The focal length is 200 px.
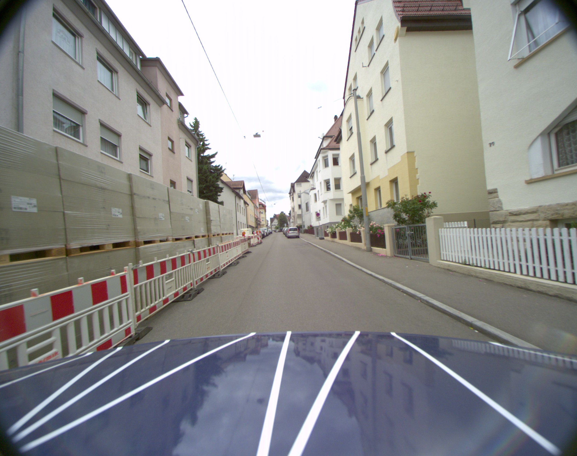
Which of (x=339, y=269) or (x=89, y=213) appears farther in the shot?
(x=339, y=269)

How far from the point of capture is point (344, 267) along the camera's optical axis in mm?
8183

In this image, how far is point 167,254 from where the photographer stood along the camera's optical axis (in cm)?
468

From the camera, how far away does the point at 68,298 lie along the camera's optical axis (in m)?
2.23

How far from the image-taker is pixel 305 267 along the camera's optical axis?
27.2 feet

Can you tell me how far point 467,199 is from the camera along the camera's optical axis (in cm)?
1014

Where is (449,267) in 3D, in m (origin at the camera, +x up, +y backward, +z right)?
(-1.05, -5.68, 4.47)

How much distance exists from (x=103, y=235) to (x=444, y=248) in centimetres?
768

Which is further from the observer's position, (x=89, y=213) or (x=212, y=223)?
(x=212, y=223)

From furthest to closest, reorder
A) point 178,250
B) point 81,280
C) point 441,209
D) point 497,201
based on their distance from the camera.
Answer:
point 441,209 → point 497,201 → point 178,250 → point 81,280

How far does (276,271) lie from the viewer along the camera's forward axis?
25.8 feet

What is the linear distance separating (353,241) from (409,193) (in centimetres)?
428

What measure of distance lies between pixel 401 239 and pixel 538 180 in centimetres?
427

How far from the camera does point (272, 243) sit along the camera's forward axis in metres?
21.6

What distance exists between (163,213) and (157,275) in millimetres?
1547

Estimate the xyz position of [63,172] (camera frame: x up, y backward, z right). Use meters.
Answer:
(0.72, -2.55, -2.85)

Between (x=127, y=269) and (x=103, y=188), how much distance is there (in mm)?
1413

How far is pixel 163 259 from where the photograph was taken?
4548mm

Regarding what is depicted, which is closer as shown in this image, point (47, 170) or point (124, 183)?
point (47, 170)

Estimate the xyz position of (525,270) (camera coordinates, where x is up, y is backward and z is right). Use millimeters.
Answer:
(-771, -3849, 4477)

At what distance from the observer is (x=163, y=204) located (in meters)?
4.72

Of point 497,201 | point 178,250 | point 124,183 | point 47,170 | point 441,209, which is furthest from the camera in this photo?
point 441,209

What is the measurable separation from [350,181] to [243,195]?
82.8ft
